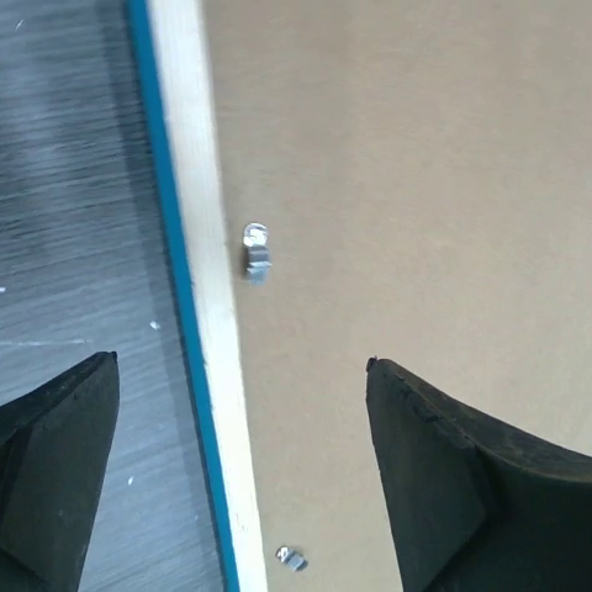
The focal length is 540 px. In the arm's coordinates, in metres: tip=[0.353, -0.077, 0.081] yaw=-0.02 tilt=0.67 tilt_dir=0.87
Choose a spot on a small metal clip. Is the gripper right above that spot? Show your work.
Small metal clip: at (255, 233)
Where the gripper would land: (169, 293)
Offset right in the image ~ 0.034 m
Offset up in the image ~ 0.021 m
Image right, in the arm's axes = (cos(yaw), sin(yaw)) = (cos(-0.02), sin(-0.02)) = (1.000, -0.020)
Image up, in the arm's axes = (-sin(yaw), cos(yaw)) = (0.020, 1.000)
Move = offset right * image right + offset up * image up = 0.034 * (1.000, -0.020) + 0.021 * (0.020, 1.000) = (0.034, 0.020) m
Target = tip + move = (0.353, -0.077) + (0.034, 0.020) = (0.387, -0.057) m
Distance to move = sqrt(0.034**2 + 0.020**2) = 0.039 m
Lined up (within 0.02 m)? 0.039 >= 0.02, so no
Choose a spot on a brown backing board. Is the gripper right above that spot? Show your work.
Brown backing board: at (455, 144)
Where the gripper would land: (169, 293)
Offset right in the image ~ 0.131 m
Offset up in the image ~ 0.050 m
Image right, in the arm's axes = (cos(yaw), sin(yaw)) = (cos(-0.02), sin(-0.02)) = (1.000, -0.020)
Image up, in the arm's axes = (-sin(yaw), cos(yaw)) = (0.020, 1.000)
Move = offset right * image right + offset up * image up = 0.131 * (1.000, -0.020) + 0.050 * (0.020, 1.000) = (0.132, 0.047) m
Target = tip + move = (0.353, -0.077) + (0.132, 0.047) = (0.485, -0.030) m
Distance to move = sqrt(0.132**2 + 0.047**2) = 0.140 m
Lined up (within 0.02 m)? 0.140 >= 0.02, so no
